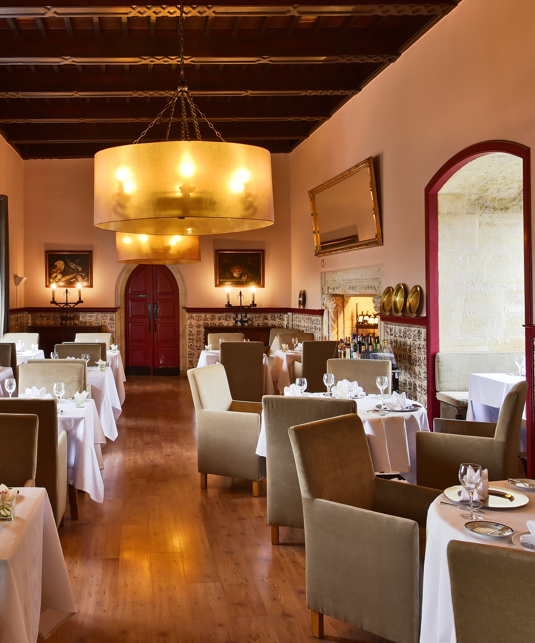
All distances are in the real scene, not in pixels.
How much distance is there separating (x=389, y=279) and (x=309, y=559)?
506cm

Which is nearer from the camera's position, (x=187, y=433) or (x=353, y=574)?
(x=353, y=574)

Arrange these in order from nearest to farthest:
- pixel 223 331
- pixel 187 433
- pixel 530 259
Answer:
pixel 530 259 → pixel 187 433 → pixel 223 331

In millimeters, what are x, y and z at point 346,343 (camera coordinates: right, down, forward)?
(1148, 317, 8695)

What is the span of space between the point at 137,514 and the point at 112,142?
8489 millimetres

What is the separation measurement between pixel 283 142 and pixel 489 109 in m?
7.25

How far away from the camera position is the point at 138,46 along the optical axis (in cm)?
662

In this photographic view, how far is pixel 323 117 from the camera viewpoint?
9.21 m

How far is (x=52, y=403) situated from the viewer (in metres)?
3.48

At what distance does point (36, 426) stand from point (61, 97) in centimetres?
677

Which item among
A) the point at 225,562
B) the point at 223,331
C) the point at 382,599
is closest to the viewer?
the point at 382,599

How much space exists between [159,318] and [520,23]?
30.6 ft

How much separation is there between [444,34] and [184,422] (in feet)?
17.2

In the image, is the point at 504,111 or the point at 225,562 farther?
the point at 504,111

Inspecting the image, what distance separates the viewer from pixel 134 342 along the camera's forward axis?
1255 centimetres

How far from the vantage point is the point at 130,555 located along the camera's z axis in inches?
144

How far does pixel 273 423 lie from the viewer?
3.51 meters

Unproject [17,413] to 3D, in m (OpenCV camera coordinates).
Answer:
(-1.39, 0.51, 3.35)

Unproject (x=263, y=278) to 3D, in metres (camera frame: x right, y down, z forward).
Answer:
(-0.09, -0.90, 12.49)

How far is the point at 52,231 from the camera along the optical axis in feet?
39.5

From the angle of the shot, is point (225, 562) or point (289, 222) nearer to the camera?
point (225, 562)

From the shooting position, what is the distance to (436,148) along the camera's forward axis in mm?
6027

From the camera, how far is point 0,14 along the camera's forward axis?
5.51m
